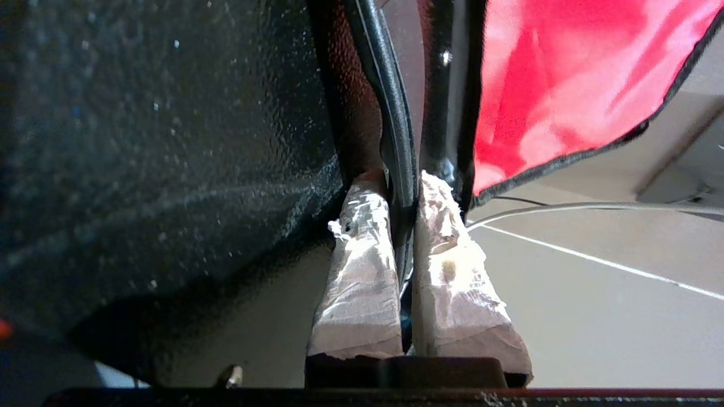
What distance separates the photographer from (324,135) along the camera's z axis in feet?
0.397

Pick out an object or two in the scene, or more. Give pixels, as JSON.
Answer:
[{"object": "thin black handle", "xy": [390, 112]}]
